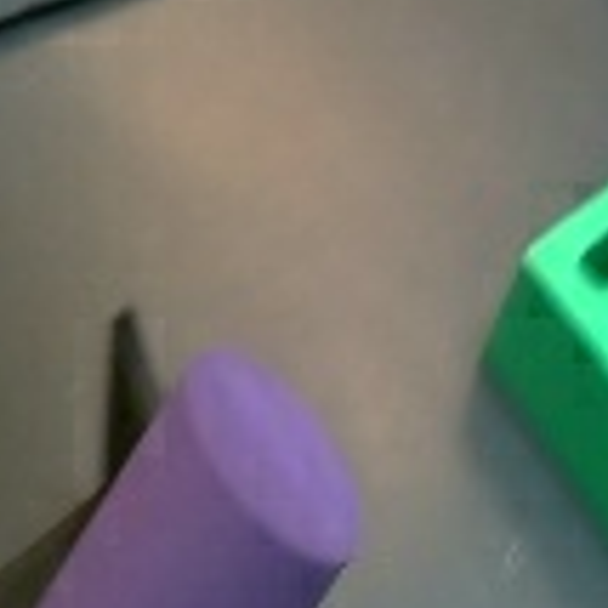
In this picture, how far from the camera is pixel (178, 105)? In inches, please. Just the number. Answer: 15.6
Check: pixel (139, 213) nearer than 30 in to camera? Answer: yes
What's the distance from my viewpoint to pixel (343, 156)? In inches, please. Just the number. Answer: 15.9
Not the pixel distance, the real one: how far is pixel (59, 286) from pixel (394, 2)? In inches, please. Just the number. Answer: 8.6
